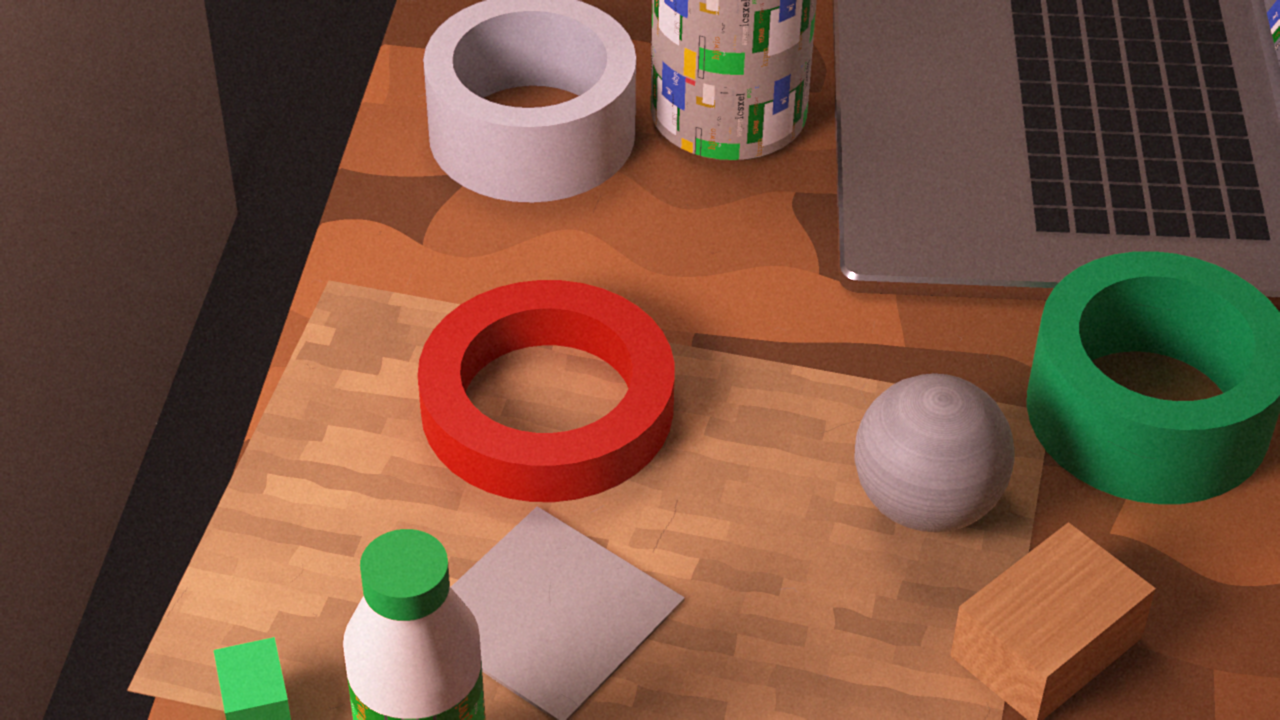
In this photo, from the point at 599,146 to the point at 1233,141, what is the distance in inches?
12.44

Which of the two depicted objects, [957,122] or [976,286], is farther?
[957,122]

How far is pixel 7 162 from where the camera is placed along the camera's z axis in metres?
1.519

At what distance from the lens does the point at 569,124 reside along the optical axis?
108.0cm

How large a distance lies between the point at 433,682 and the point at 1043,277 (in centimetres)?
40.7

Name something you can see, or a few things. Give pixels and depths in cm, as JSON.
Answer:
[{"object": "tile", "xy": [559, 612], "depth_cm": 93.2}]

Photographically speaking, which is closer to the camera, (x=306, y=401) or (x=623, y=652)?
(x=623, y=652)

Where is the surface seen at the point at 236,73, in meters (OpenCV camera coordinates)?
(-0.400, -0.284, 2.244)

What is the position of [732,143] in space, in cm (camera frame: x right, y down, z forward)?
(4.6, -10.7, 111.7)

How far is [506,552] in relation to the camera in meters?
0.953

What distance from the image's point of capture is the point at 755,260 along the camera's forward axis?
3.553 ft

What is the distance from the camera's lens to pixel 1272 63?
1.166 m

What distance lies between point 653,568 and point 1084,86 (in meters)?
0.377

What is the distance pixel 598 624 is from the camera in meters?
0.928

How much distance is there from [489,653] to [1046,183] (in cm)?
37.9

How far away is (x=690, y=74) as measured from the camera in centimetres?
109.3

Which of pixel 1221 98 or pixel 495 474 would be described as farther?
pixel 1221 98

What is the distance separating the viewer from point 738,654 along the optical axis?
0.921 m
